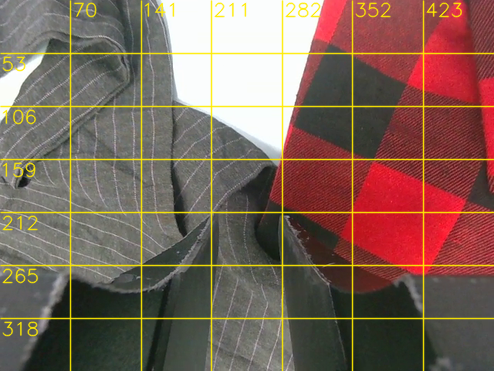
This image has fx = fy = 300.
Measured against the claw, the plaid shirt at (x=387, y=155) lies right.
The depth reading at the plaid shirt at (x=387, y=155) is 13.8 cm.
